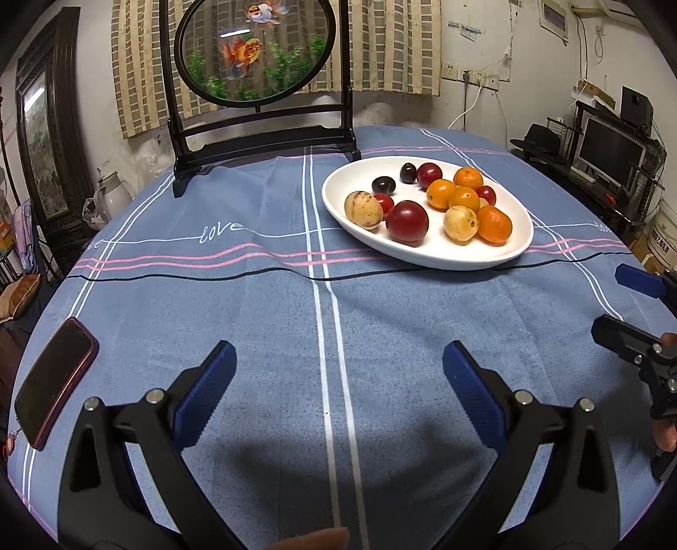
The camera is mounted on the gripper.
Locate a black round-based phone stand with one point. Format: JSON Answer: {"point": null}
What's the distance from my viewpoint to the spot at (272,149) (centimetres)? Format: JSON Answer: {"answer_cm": 45.7}
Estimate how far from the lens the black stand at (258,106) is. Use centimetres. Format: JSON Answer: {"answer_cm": 40.0}
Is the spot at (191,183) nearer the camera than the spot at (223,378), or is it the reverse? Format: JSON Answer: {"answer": "spot at (223,378)"}
